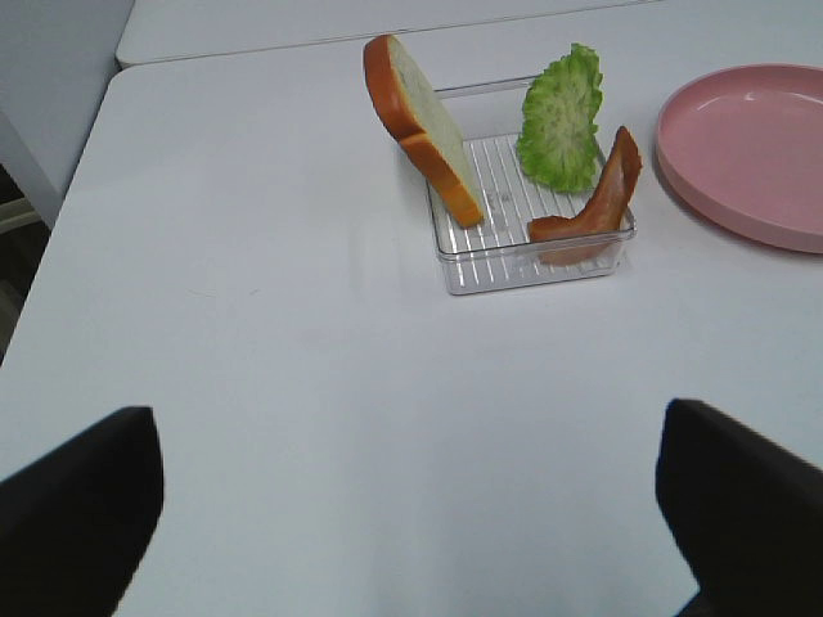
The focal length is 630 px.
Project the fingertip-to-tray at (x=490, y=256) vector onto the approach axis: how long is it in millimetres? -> 299 mm.
